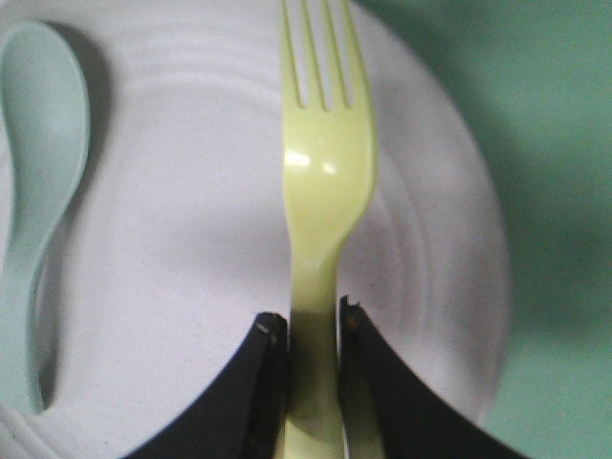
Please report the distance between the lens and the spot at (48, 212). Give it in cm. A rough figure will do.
Close to 18 cm.

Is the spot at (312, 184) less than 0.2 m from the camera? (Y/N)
Y

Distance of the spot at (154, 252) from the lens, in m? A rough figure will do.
0.18 m or so.

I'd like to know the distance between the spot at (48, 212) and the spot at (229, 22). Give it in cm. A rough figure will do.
It comes to 10 cm.

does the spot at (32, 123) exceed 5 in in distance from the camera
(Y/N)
Y

